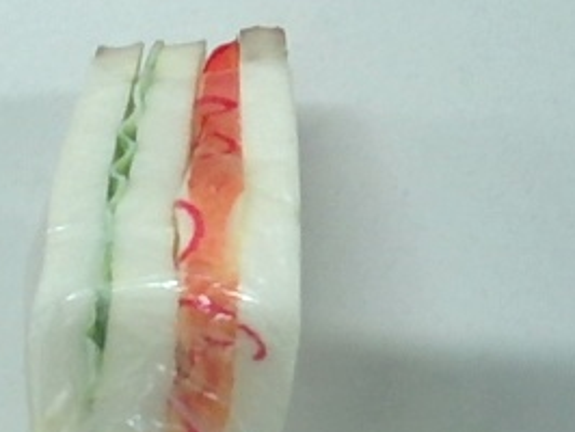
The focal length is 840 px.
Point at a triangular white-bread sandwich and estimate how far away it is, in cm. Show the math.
Pixel: (161, 353)
Endpoints: (29, 336), (297, 336)
Apparent size = 297 - 29 = 268 px
Physical size ~ 4.5 cm
Distance = focal length * physical size / apparent size = 840 * 4.5 / 268 = 14.1 cm
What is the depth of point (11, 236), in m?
0.265
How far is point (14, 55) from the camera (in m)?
0.258
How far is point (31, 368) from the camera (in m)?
0.141
